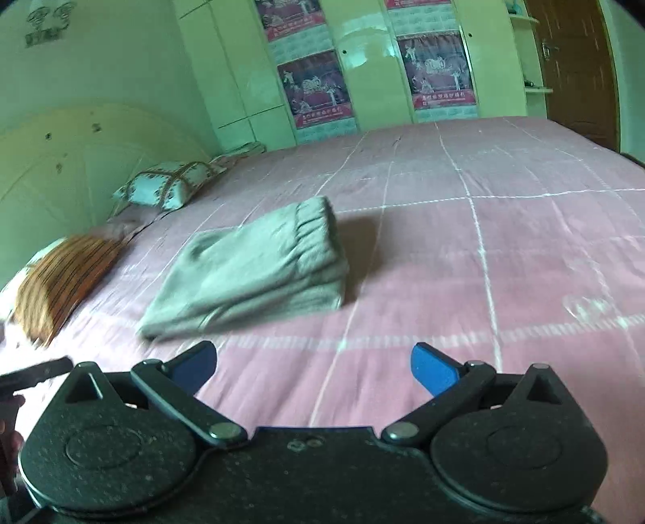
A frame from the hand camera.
> Distance of the spot at pixel x=244, y=139 from the lens?
Approximately 73.4 inches.
> Tell me the distance between the camera and the spot at pixel x=276, y=105.
65.8 inches or so.
> The spot at pixel x=101, y=190 to the spot at pixel x=244, y=139, how far?
They're about 42.6 inches apart.
> i need the depth for the spot at pixel x=558, y=247
About 12.3 inches.
